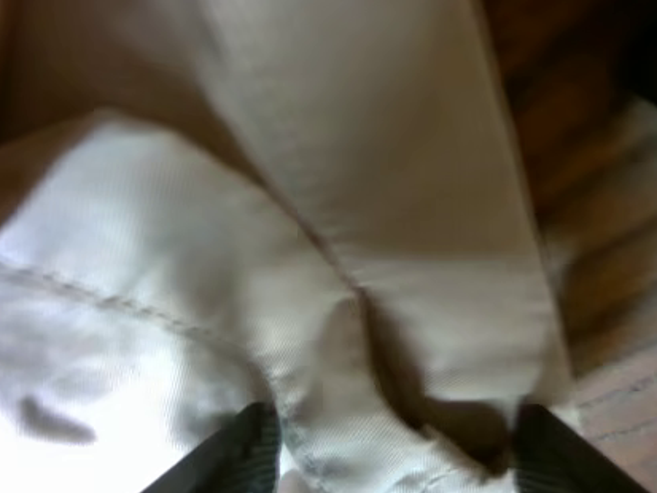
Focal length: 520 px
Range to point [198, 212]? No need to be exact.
About 3 inches
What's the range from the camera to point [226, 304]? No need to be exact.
About 3 inches
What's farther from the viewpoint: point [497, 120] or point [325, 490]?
Point [325, 490]
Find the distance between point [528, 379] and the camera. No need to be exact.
About 3 inches
